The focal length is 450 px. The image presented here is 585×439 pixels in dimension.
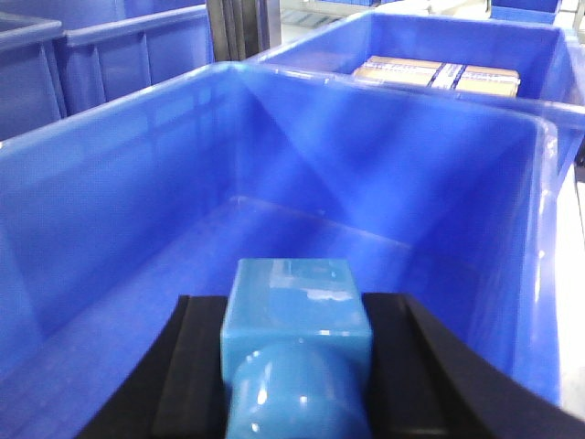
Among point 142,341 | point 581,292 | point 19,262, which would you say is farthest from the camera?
point 581,292

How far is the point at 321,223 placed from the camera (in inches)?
19.84

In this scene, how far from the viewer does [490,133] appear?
39.3 cm

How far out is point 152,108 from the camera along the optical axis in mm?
387

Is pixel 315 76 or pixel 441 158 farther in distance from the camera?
pixel 315 76

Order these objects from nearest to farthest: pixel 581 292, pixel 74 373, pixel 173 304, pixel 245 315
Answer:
pixel 245 315, pixel 74 373, pixel 173 304, pixel 581 292

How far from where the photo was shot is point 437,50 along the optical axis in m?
0.807

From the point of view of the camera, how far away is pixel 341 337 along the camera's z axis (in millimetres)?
89

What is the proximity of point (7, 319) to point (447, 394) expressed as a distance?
0.329 m

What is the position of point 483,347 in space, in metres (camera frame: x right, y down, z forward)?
(0.114, 0.084, 0.268)

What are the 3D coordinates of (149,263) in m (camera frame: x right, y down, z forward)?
(-0.138, 0.055, 0.432)

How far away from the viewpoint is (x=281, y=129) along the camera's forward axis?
0.485 m

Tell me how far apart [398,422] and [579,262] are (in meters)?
0.475

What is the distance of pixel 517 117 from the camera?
37.9 cm

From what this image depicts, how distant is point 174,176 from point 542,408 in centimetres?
40.3

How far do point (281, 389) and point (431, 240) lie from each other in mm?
409

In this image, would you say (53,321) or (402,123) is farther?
(402,123)

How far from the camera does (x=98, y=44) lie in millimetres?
615

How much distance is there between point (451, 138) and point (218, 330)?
14.34 inches

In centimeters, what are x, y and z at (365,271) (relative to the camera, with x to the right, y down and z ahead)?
(7.1, 6.3, 43.7)

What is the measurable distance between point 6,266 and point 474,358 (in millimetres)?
312

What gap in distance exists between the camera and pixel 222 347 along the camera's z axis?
0.089 metres

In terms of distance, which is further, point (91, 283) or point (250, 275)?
point (91, 283)
